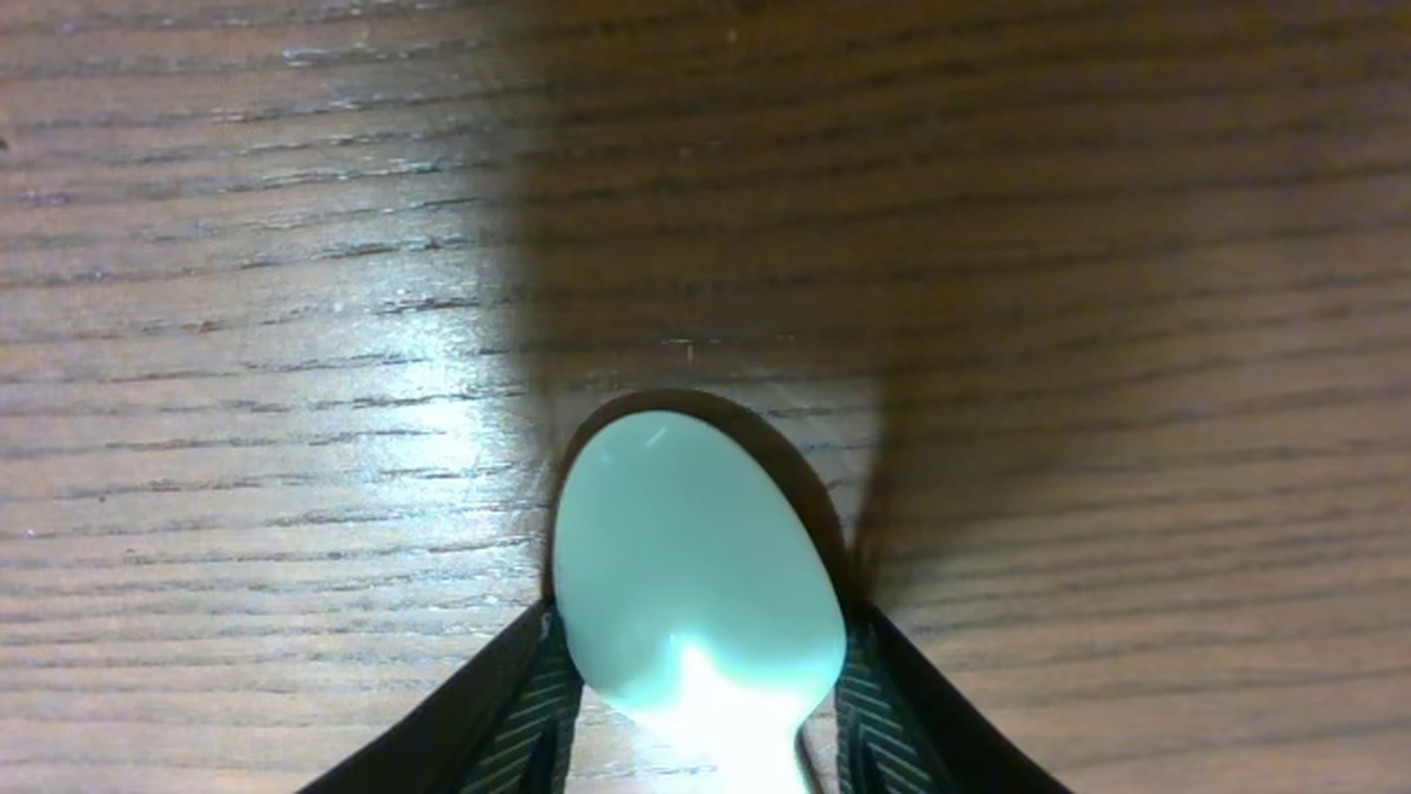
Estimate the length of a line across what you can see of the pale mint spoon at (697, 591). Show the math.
Physical size ≈ 4.1 cm
Opposite edges: (563, 494), (829, 687)
Size in pixels = sqrt((829 - 563)^2 + (687 - 494)^2) = 329 px
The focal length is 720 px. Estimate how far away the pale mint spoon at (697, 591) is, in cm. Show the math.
Depth = focal length * physical size / size in pixels = 720 * 4.1 / 329 = 9.0 cm
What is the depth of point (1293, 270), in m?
0.070
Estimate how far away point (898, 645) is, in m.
0.078
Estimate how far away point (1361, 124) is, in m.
0.063
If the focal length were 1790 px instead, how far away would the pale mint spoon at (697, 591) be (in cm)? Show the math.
Depth = focal length * physical size / size in pixels = 1790 * 4.1 / 329 = 22.3 cm
